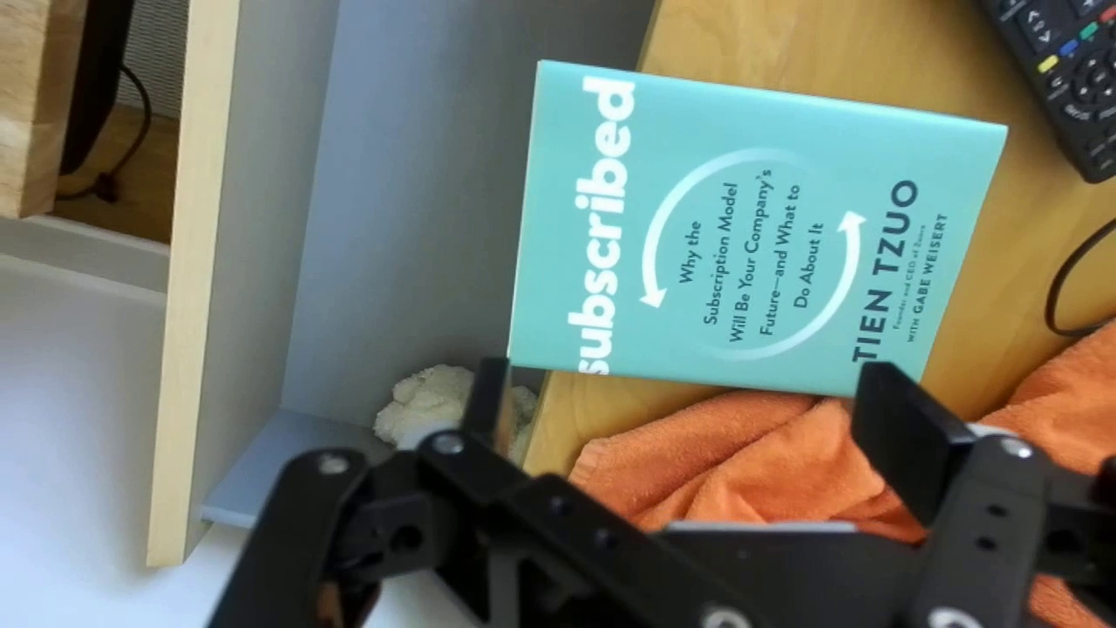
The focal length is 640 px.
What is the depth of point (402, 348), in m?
0.622
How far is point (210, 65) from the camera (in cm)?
35.8
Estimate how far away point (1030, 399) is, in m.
0.383
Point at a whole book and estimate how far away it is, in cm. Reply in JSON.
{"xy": [750, 235], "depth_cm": 33.0}
